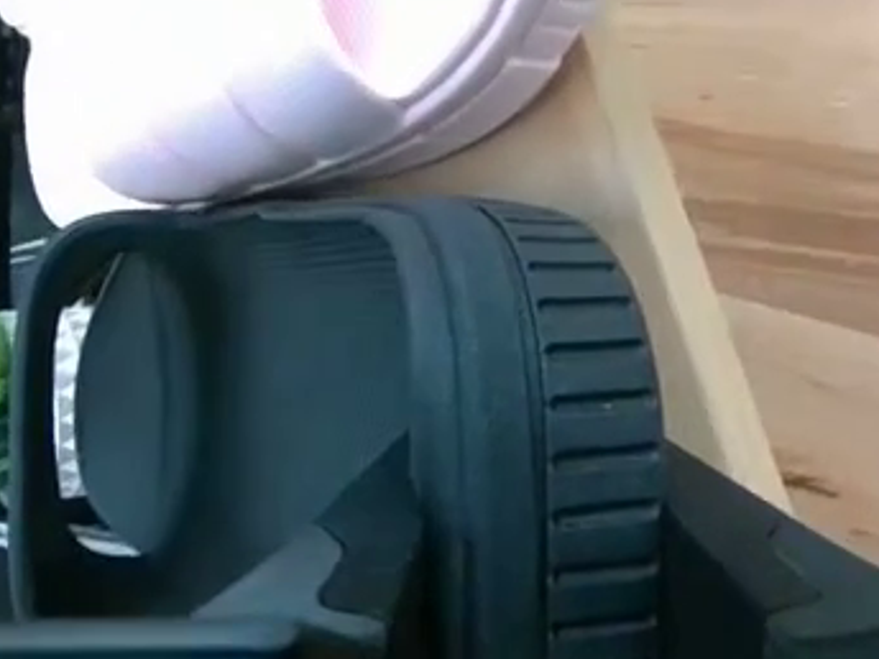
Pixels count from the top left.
Operator: In the hand cam, gripper up or down to aim squarely at the ribbed black sole seen at (599,381)?
Robot: up
Operator: How far left/right must the TCP travel to sit in line with the ribbed black sole seen at (599,381)? [mm]
Robot: right 4 mm
